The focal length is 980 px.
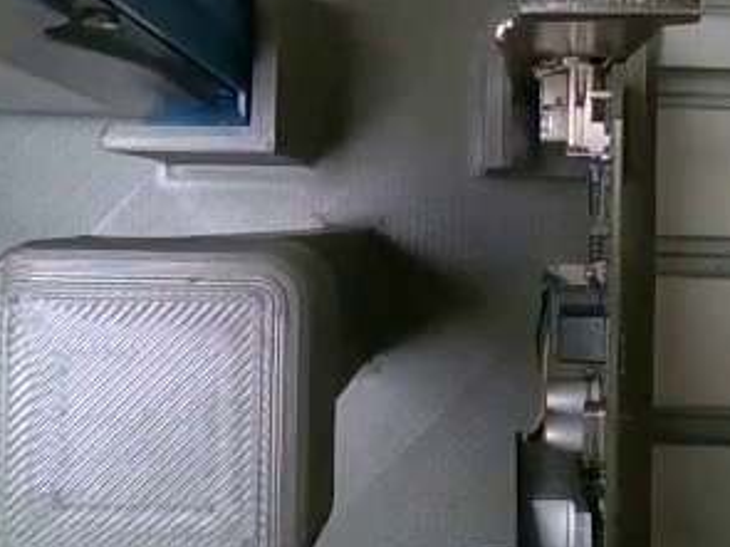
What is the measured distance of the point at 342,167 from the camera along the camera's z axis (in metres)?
0.220

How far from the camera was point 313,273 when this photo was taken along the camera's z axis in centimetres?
8.5

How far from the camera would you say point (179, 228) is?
22.4cm

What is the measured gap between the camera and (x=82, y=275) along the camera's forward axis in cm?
8.2

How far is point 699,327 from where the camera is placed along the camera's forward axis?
218 millimetres

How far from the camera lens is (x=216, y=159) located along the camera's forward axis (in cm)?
20.7

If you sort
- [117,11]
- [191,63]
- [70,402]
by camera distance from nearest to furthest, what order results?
[70,402]
[117,11]
[191,63]

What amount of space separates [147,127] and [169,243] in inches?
4.35

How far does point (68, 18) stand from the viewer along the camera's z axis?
12.7 cm

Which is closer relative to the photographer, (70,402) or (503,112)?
(70,402)

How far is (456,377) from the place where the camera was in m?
0.219

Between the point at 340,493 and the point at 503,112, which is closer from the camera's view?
the point at 503,112

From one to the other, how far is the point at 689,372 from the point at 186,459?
16.4 cm

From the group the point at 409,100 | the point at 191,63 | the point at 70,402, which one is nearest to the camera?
the point at 70,402

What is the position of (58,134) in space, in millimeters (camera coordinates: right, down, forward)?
(-68, -31, 226)

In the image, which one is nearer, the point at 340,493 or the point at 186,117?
the point at 186,117

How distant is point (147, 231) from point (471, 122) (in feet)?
0.251

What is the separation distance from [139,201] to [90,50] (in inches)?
3.21

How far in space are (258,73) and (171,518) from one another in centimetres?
11.3

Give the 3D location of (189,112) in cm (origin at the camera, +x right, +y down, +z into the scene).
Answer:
(-3.3, -3.1, 18.8)

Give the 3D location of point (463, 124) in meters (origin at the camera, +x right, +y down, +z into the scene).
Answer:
(0.022, -0.033, 0.217)

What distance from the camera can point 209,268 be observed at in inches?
3.20

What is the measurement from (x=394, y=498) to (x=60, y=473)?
0.146 m
